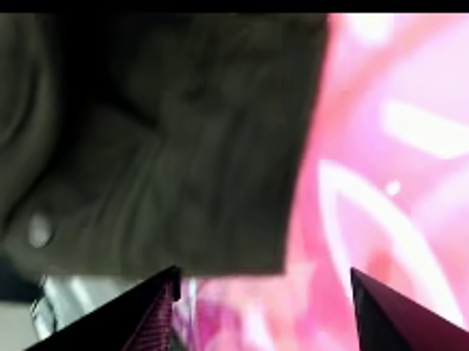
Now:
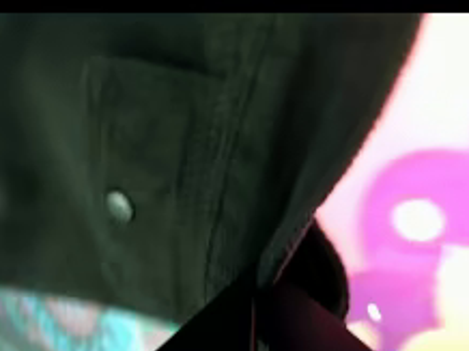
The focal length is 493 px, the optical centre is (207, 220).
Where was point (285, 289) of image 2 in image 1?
on the gripper
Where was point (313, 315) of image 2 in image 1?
on the gripper
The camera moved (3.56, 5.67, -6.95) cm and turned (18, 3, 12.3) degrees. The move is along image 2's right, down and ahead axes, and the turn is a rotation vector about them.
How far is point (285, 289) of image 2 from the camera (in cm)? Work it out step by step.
In image 1: it moves with the camera, so can't triangulate
Depth ≈ 14.1 cm
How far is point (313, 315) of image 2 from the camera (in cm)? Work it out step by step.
In image 1: it moves with the camera, so can't triangulate
Depth ≈ 12.5 cm
